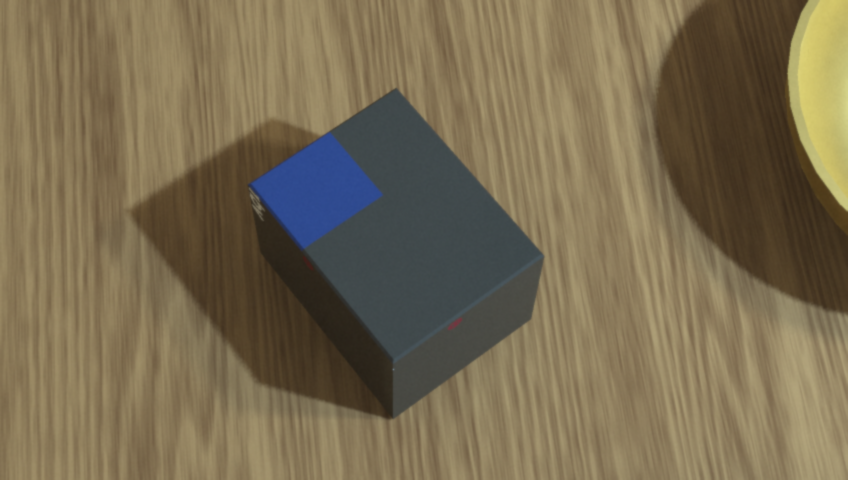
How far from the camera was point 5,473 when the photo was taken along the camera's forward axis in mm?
449

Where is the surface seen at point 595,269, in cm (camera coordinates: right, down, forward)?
(5.4, 0.9, 48.1)

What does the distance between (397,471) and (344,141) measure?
0.324ft

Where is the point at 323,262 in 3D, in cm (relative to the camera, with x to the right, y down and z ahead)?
(-2.8, 0.6, 42.7)

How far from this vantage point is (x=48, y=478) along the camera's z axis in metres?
0.45

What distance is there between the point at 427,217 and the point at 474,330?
0.04 meters

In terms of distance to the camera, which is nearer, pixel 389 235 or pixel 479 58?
pixel 389 235

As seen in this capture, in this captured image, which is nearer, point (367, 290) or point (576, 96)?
point (367, 290)

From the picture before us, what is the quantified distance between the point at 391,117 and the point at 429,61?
0.07 metres

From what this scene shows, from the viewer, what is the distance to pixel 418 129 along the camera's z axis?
44.6 centimetres

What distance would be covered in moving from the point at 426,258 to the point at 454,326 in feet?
0.07

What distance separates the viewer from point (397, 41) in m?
0.52

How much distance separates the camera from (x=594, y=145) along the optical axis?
0.50m

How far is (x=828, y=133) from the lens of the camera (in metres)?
0.49

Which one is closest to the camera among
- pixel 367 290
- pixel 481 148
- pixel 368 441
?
pixel 367 290

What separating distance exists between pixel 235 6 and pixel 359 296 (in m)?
0.14

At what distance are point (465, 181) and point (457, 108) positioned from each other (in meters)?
0.07

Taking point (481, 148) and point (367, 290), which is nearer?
point (367, 290)

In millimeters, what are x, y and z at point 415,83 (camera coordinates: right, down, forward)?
(-3, -52, 509)

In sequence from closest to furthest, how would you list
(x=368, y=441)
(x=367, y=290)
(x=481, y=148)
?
(x=367, y=290), (x=368, y=441), (x=481, y=148)

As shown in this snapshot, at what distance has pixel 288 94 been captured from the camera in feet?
1.66

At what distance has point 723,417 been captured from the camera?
460 mm

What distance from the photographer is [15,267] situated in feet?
1.57
